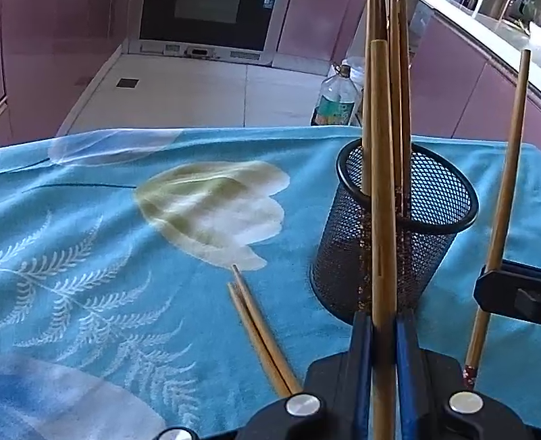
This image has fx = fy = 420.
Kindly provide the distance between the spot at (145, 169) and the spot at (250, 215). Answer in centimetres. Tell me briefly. The distance is about 10.4 centimetres.
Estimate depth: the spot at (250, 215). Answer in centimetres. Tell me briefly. Roughly 33.3 centimetres.
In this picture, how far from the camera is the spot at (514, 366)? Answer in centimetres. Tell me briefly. The depth is 24.9 centimetres.
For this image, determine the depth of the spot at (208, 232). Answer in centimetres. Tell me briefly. 31.3 centimetres or so.
